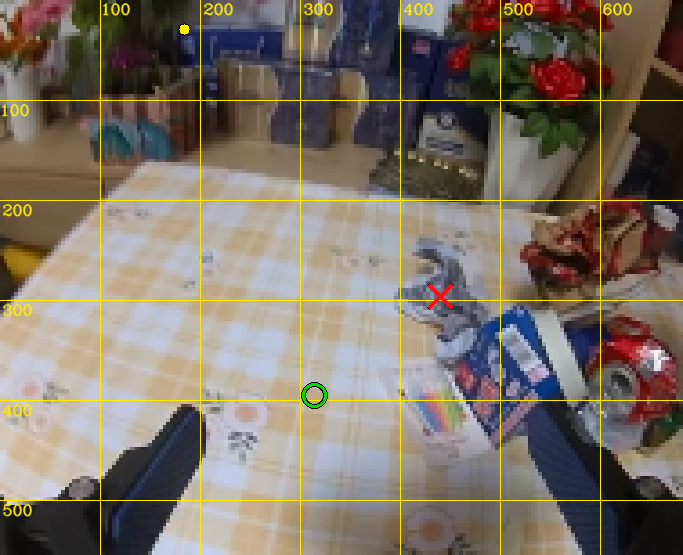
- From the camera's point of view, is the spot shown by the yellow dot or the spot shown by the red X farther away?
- The spot shown by the yellow dot
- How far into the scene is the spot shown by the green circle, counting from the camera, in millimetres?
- Around 327 mm
